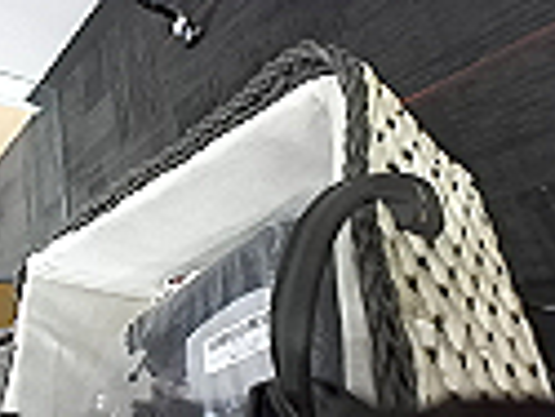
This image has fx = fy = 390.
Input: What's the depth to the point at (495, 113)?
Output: It's 68.5 centimeters away.
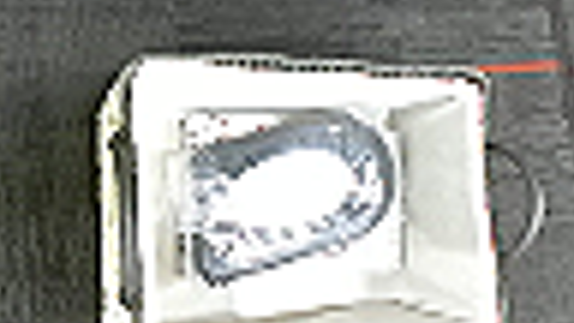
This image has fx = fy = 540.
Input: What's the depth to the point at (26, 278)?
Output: It's 54.0 centimeters away.
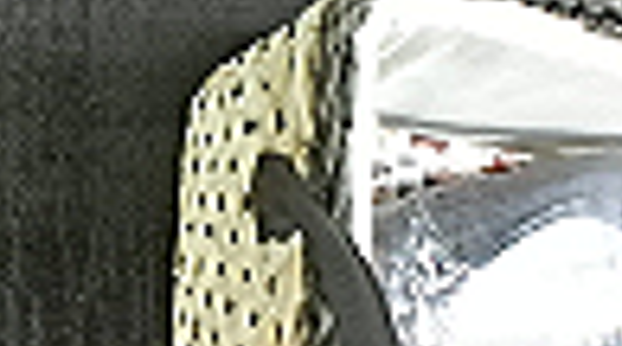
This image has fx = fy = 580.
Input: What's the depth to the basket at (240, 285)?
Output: It's 22.7 centimeters away.
